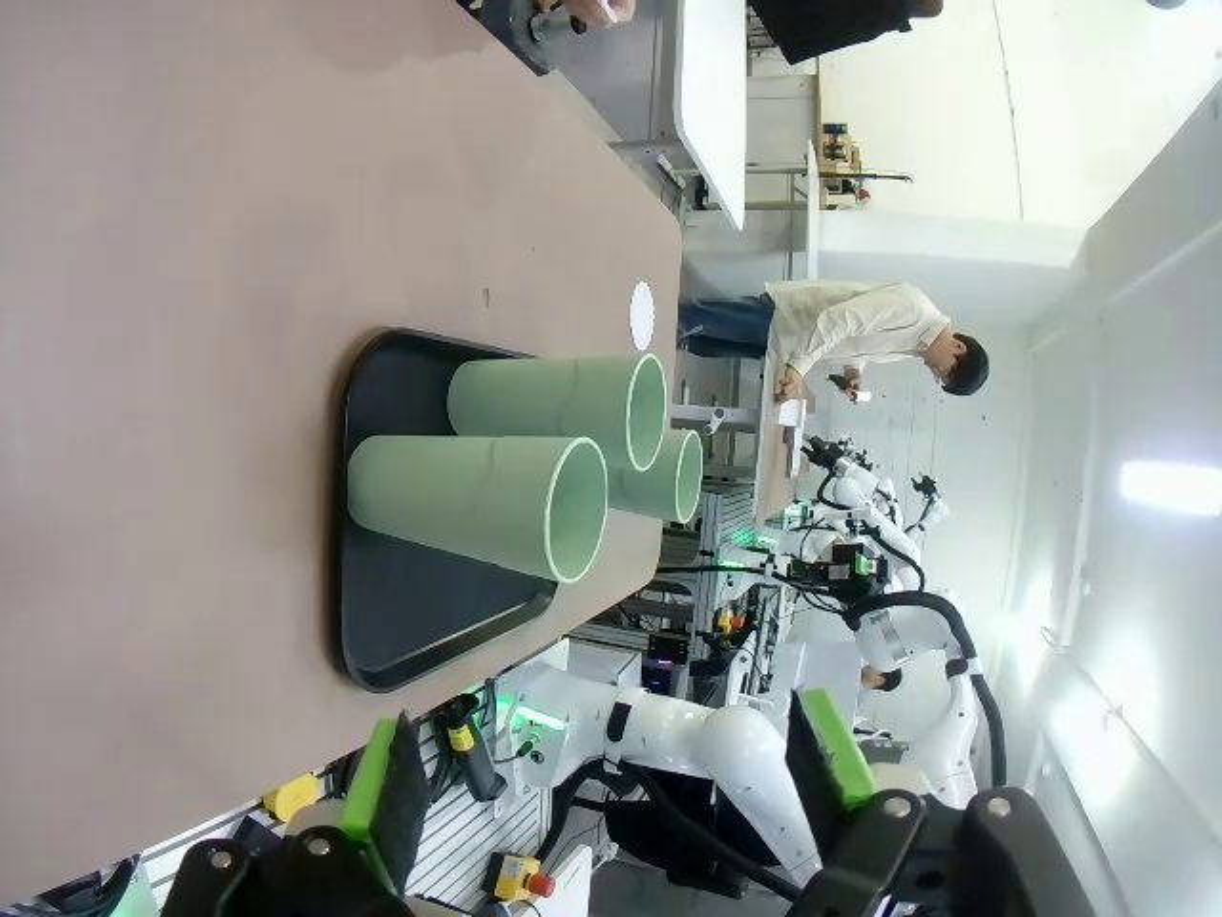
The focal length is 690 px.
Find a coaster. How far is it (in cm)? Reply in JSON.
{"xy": [646, 312], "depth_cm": 95.8}
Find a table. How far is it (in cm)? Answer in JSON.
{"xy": [285, 232], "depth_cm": 36.5}
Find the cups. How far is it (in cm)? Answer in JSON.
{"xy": [499, 501], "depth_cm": 37.8}
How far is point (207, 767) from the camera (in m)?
0.334
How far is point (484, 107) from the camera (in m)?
0.538
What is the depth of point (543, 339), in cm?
68.6
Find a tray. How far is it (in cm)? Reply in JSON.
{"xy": [413, 612], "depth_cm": 52.4}
